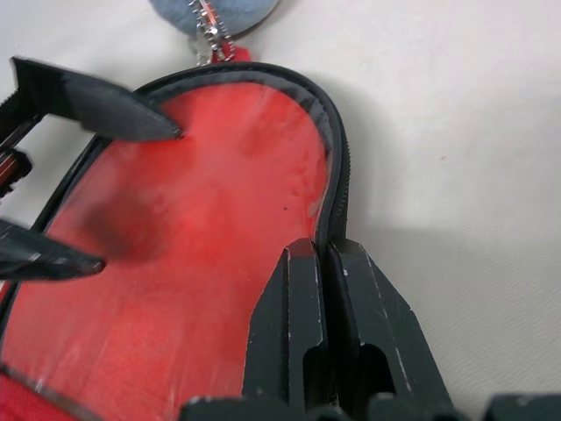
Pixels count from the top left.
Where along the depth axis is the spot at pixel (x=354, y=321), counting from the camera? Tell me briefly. The distance between the lens and the spot at pixel (x=354, y=321) is 0.063 m.
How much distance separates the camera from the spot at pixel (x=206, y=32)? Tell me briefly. The spot at pixel (x=206, y=32) sits 0.178 m from the camera.
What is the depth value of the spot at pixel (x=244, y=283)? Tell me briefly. Seen from the camera, the spot at pixel (x=244, y=283) lies at a depth of 0.108 m.
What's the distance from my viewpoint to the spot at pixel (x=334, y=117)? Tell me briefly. The spot at pixel (x=334, y=117) is at a depth of 0.116 m.
